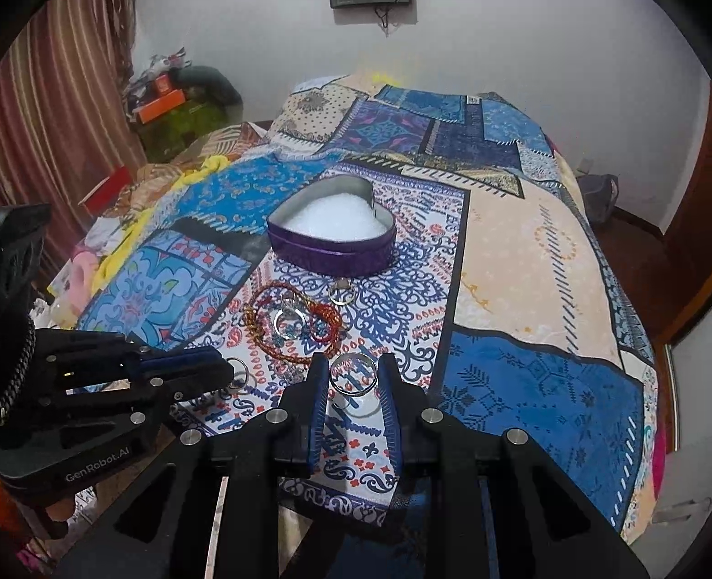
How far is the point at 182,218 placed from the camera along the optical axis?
0.276m

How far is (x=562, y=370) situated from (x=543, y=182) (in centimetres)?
45.5

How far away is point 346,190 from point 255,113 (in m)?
1.696

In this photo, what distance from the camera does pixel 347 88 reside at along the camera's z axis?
619 mm

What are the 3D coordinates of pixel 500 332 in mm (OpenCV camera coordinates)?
(97, 29, 170)

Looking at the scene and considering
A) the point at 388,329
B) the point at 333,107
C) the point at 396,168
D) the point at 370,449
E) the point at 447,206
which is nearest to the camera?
the point at 370,449

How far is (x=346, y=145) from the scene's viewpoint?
0.496 meters

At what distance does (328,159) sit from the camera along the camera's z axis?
15.29 inches

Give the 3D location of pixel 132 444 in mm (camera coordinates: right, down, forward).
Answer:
(-82, 57, 67)

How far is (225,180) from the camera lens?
1.113 ft

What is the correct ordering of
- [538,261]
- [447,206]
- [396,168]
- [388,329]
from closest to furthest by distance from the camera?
1. [388,329]
2. [538,261]
3. [447,206]
4. [396,168]

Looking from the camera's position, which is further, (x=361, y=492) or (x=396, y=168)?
(x=396, y=168)

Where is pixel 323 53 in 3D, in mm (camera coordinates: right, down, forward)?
(-158, -1244, 1090)

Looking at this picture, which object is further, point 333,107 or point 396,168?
point 333,107

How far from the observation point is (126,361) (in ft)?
0.365

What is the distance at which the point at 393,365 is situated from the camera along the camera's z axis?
0.355 feet

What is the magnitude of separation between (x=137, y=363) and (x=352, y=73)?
157.4cm

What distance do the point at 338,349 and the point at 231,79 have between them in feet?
6.256

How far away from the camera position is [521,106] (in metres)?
1.020

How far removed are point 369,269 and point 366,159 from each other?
7.70 inches

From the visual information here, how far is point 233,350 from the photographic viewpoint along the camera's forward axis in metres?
0.169

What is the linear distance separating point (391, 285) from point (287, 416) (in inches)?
5.54
